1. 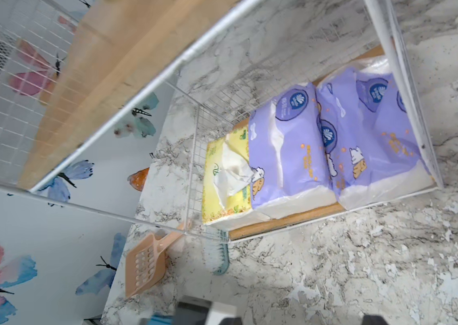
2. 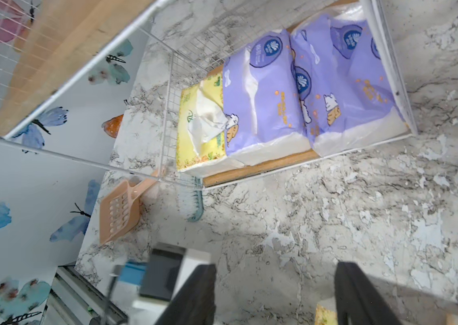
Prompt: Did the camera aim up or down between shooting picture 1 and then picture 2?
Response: down

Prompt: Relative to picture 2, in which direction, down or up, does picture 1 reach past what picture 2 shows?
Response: up

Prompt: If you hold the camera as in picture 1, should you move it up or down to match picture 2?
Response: down

